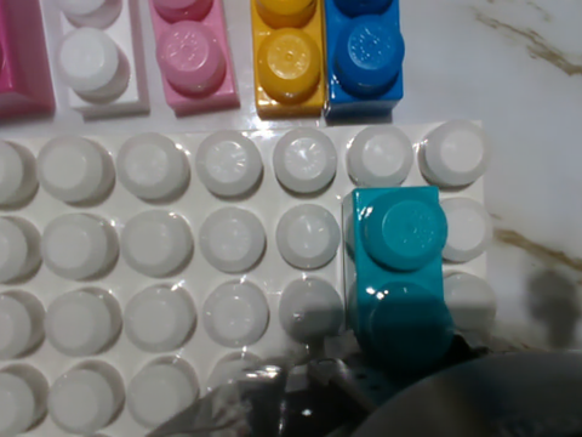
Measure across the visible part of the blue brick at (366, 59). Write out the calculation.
Real size ≈ 3.1 cm
Opposite edges: (326, 59), (401, 59)
Apparent size = 401 − 326 = 75 px
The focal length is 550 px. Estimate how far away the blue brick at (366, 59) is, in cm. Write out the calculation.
Depth = focal length × real size / apparent size = 550 × 3.1 / 75 = 22.7 cm
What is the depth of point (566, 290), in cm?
26.5
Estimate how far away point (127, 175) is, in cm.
22.1
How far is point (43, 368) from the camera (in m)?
0.231
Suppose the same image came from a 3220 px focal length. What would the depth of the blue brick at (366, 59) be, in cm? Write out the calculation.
Depth = focal length × real size / apparent size = 3220 × 3.1 / 75 = 133.1 cm
